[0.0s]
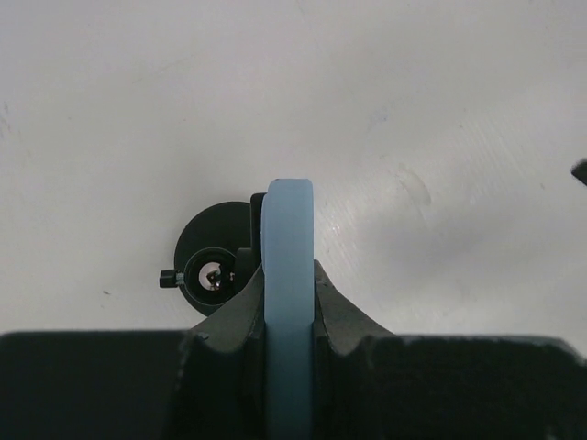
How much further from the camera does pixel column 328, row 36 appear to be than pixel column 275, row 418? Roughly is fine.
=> 11 in.
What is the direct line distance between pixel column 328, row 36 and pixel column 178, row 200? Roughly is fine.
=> 9 in.
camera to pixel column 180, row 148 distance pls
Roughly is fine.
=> 13 in.
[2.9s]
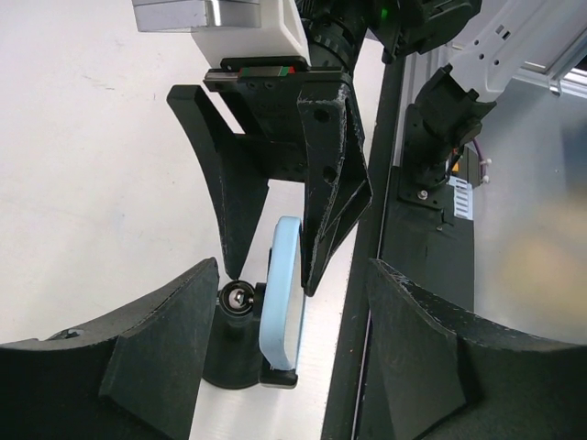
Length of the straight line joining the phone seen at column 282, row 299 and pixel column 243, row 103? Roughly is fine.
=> 5 in.
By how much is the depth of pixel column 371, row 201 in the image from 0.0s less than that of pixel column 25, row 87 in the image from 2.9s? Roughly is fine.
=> 7 in.
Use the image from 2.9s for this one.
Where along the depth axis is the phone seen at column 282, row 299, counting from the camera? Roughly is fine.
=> 7 in.
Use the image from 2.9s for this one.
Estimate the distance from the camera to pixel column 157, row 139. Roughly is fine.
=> 20 in.
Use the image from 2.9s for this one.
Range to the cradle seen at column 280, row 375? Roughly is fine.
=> 9 in.
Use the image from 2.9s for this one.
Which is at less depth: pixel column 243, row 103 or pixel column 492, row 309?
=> Pixel column 243, row 103.
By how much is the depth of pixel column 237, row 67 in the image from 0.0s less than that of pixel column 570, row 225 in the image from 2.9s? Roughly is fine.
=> 8 in.
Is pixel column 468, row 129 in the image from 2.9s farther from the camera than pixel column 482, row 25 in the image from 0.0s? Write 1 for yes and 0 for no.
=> 1
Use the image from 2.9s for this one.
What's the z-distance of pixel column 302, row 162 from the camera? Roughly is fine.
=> 9 in.
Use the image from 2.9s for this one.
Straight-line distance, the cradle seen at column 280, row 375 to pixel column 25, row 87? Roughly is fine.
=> 22 in.
